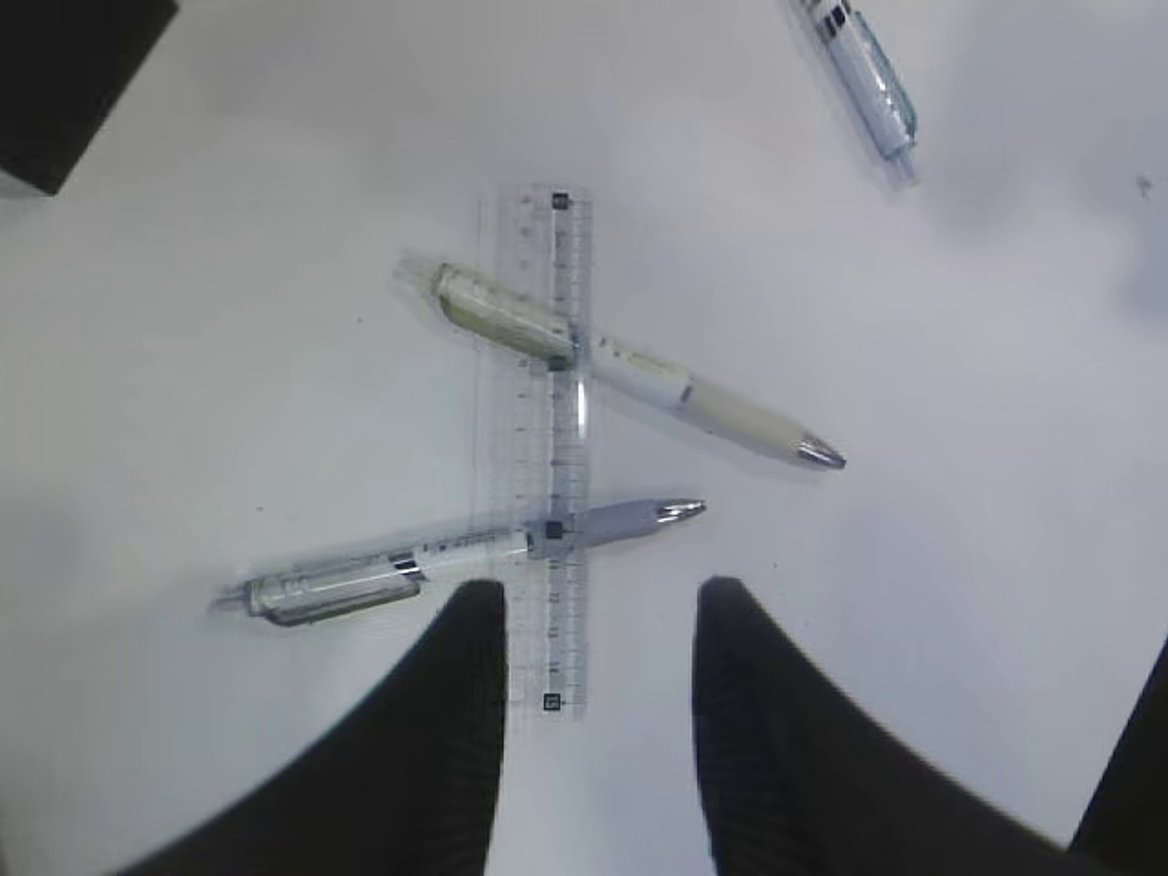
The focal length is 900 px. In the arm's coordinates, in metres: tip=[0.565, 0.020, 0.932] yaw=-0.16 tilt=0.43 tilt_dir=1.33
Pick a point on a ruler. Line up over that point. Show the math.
Ruler: pixel (533, 402)
Spot straight below the gripper: (576, 541)
Offset right in the picture ≈ -0.013 m
Offset up in the picture ≈ 0.041 m
Picture right, in the arm's axes = (cos(yaw), sin(yaw)) = (cos(-0.16), sin(-0.16)) = (0.987, -0.159)
Picture up, in the arm's axes = (-sin(yaw), cos(yaw)) = (0.159, 0.987)
Move = offset right × picture right + offset up × picture up = -0.013 × (0.987, -0.159) + 0.041 × (0.159, 0.987) = (-0.006, 0.043) m
Goal = tip + move = (0.565, 0.020) + (-0.006, 0.043) = (0.559, 0.063) m
Distance to move = √((-0.006)² + 0.043²) = 0.043 m
Lined up to begin with (within 0.02 m)? 0.043 ≥ 0.02, so no
